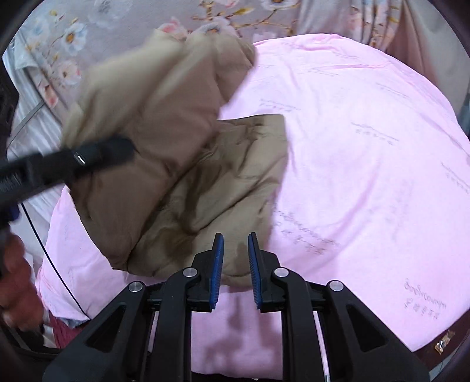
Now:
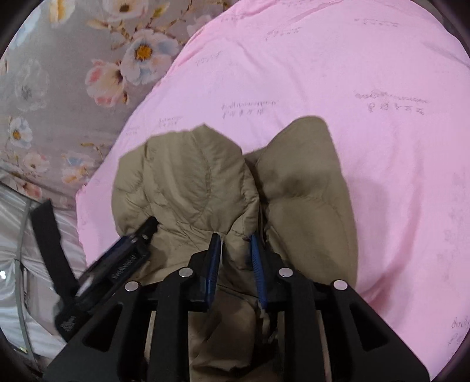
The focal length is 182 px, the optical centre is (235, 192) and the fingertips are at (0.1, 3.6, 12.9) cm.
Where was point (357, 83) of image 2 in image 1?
[355, 117]
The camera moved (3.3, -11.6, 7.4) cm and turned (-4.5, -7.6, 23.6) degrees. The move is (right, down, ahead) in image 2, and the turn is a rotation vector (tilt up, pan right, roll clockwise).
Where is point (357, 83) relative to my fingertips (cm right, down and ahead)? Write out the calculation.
Same point in image 1: (355, 117)
Lens distortion: too large to triangulate
Estimated depth ≈ 15.0 cm
Right of the camera ≈ 14.5 cm
Down from the camera ≈ -12.9 cm
From the fingertips = (right, down, depth) - fingertips = (14.5, -12.9, 15.0) - (0.1, 3.6, 12.9) = (14.4, -16.5, 2.1) cm
Between the fingers? no
